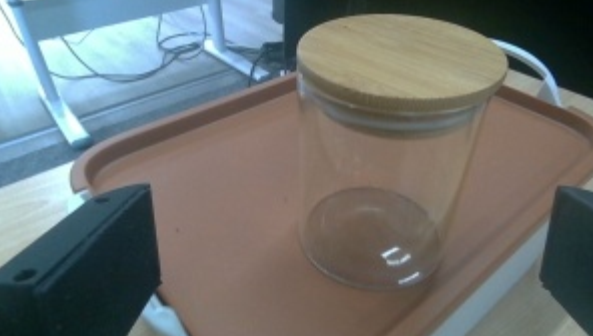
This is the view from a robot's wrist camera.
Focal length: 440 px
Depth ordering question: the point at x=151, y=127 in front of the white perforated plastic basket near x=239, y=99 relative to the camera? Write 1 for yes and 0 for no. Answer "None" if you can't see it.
None
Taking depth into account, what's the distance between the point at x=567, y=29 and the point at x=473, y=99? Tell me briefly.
approx 906 mm
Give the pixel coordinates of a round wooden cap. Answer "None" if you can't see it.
x=401, y=61
